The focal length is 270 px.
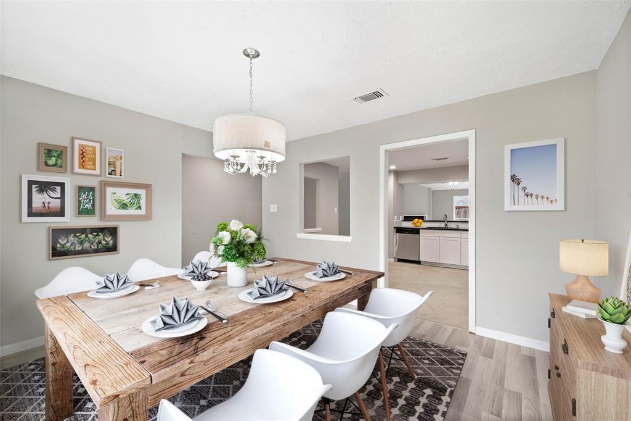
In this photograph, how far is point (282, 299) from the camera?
1631 millimetres

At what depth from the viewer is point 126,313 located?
4.68ft

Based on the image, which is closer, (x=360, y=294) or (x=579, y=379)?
(x=579, y=379)

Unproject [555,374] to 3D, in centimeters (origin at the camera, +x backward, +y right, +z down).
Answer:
(-167, 146, 99)

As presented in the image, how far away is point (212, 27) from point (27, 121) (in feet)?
7.09

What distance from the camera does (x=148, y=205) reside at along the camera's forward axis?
342 cm

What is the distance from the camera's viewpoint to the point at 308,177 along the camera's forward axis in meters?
6.62

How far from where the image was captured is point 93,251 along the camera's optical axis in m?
2.98

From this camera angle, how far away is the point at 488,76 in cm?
247

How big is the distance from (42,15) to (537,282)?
437cm

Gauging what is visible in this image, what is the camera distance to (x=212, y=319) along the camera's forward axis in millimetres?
1357

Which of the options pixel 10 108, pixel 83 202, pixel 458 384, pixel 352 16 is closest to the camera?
pixel 352 16

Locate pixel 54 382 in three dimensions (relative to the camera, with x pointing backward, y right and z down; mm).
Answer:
(-1639, -1556, 1023)

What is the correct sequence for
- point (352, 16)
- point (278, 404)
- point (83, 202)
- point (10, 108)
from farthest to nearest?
point (83, 202)
point (10, 108)
point (352, 16)
point (278, 404)

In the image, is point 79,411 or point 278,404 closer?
point 278,404

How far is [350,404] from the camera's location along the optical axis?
6.02 feet

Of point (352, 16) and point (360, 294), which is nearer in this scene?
point (352, 16)

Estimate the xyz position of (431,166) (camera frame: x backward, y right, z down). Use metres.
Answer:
(-7.13, 3.01, -1.13)

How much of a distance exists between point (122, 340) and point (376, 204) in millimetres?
3059

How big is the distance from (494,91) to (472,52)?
0.90m

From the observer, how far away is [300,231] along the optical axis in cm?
452

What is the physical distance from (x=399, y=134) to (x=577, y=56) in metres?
1.66

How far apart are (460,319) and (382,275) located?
1632 mm
